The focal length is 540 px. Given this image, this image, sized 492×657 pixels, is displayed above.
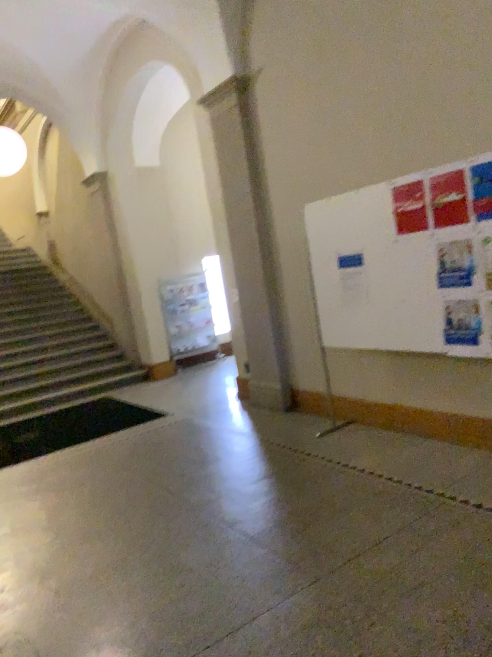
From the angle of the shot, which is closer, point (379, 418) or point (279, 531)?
point (279, 531)

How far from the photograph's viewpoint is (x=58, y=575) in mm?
2900

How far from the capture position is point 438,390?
13.4 feet

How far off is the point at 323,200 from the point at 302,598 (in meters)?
3.04

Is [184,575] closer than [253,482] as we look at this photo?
Yes

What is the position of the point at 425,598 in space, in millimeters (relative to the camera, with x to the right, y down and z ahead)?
(757, 1158, 2277)

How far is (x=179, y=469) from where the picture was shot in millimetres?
4176

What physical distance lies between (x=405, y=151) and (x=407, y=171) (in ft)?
0.49

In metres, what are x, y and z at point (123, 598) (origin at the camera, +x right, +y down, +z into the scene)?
(-0.59, 1.33, 2.61)

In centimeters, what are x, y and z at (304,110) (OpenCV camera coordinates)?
(52, -182, 468)

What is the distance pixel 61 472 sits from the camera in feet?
14.7

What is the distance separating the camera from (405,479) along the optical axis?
11.2 feet

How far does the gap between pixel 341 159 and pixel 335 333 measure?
4.71 ft

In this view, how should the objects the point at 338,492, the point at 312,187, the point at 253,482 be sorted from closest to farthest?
1. the point at 338,492
2. the point at 253,482
3. the point at 312,187

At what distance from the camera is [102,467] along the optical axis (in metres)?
4.48

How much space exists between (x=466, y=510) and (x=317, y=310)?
216cm

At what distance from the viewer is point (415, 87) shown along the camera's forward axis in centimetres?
378

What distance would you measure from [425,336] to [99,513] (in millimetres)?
2505

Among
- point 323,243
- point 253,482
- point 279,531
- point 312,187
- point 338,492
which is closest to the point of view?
point 279,531

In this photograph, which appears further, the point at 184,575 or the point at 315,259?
the point at 315,259

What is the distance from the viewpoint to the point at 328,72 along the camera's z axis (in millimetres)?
4395

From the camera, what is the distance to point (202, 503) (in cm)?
353

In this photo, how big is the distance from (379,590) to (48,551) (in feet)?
6.29
